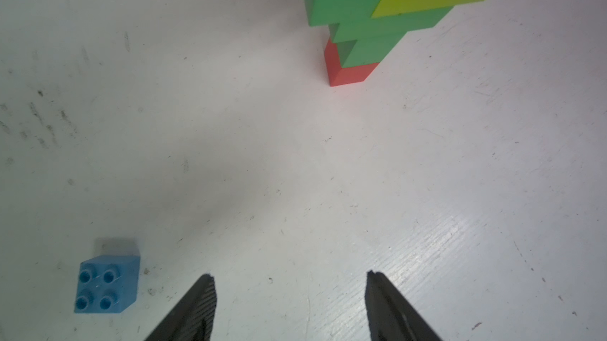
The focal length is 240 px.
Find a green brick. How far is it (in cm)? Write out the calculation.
Location: (359, 30)
Endpoints: (330, 34), (443, 17)
Size in pixels = sqrt((443 - 330)^2 + (34 - 17)^2) = 114 px
Physical size ≈ 6.2 cm
Depth = focal length * physical size / size in pixels = 240 * 6.2 / 114 = 13.1 cm
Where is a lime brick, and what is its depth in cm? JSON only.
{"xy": [403, 0], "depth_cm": 10.9}
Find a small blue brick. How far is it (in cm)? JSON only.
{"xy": [109, 274], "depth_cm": 16.8}
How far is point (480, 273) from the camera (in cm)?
20.1
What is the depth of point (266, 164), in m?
0.20
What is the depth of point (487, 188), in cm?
21.2
